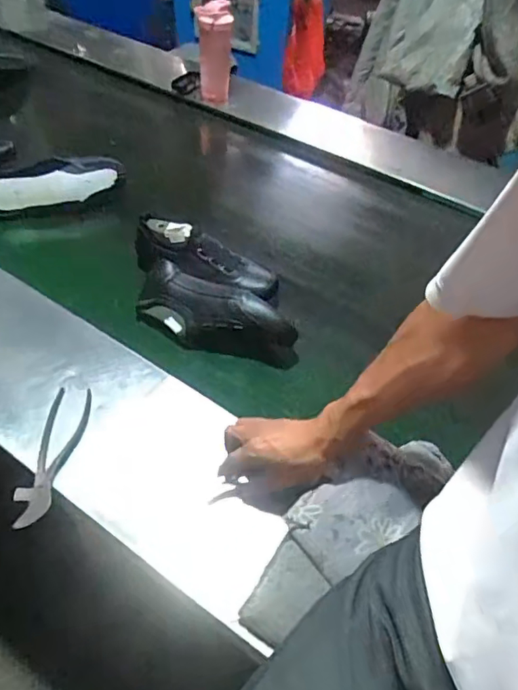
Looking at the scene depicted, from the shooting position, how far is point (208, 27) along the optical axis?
1345 mm

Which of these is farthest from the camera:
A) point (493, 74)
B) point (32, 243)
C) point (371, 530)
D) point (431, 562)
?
point (493, 74)

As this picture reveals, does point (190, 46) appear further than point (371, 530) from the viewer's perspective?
Yes

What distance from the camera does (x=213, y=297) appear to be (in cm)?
84.2

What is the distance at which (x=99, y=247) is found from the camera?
116.0 centimetres

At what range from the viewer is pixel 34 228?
1.098 meters

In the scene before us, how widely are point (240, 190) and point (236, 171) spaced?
55 mm

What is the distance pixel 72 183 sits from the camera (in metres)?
1.075

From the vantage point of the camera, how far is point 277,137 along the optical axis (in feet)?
4.506

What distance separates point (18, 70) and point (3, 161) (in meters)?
0.500

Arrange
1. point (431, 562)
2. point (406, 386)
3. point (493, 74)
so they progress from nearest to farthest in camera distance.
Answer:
point (431, 562) → point (406, 386) → point (493, 74)

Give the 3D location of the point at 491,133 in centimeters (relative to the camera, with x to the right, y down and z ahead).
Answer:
(65.2, -59.2, 145.1)

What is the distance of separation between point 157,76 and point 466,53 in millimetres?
1252

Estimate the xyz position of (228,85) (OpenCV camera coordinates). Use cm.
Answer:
(-9.3, -77.4, 154.1)

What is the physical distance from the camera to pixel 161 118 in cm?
148.3

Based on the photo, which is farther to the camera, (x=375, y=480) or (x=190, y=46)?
(x=190, y=46)

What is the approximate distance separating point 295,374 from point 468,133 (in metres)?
1.027

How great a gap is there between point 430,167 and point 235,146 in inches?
22.43

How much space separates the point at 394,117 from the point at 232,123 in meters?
0.540

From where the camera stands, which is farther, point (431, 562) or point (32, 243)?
point (32, 243)

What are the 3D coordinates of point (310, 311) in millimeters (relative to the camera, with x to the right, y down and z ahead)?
(93, -61, 949)

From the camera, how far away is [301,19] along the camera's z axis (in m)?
2.480

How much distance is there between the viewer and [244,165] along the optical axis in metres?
1.319
